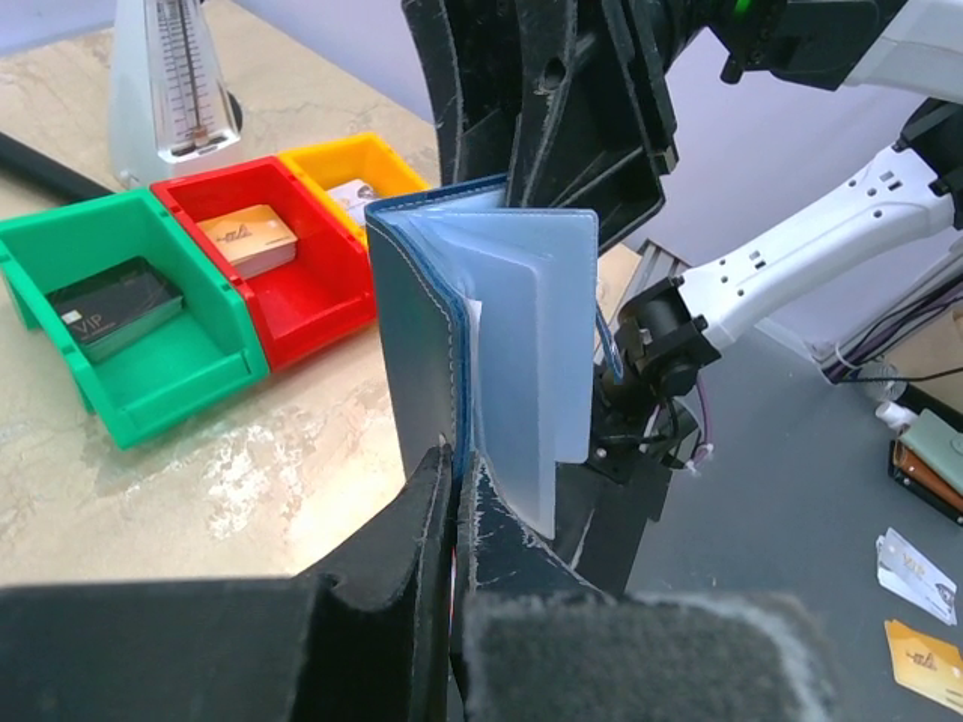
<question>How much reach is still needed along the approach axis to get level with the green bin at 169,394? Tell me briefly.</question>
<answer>Approximately 18.6 cm.</answer>
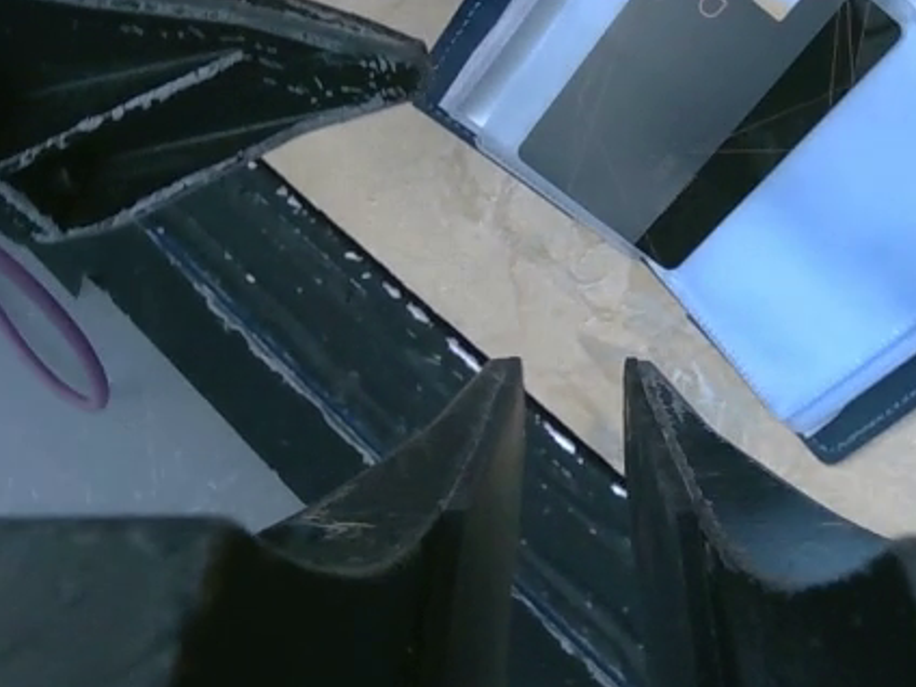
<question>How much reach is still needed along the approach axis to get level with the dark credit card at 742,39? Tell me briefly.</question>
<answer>Approximately 8.7 cm.</answer>
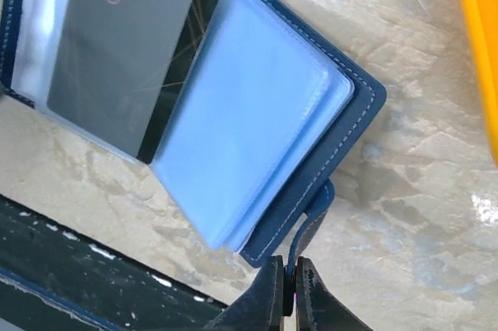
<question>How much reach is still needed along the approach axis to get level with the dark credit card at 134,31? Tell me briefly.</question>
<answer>Approximately 7.4 cm.</answer>
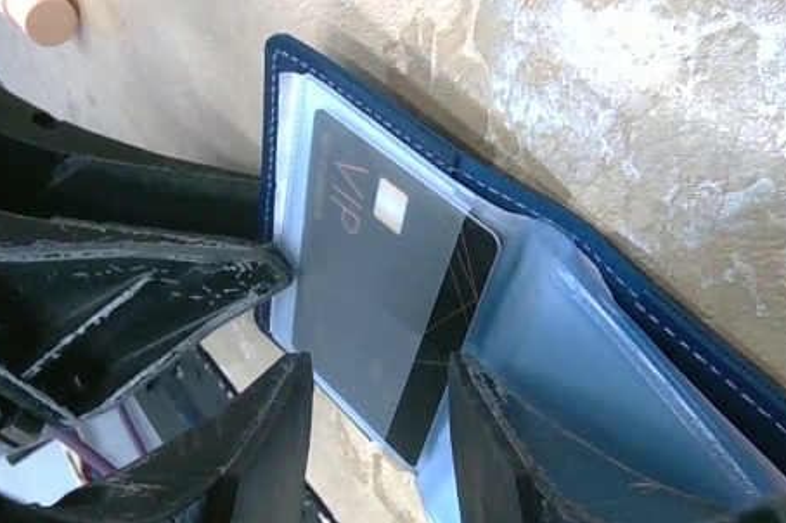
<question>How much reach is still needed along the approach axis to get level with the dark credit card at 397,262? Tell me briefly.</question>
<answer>Approximately 2.0 cm.</answer>
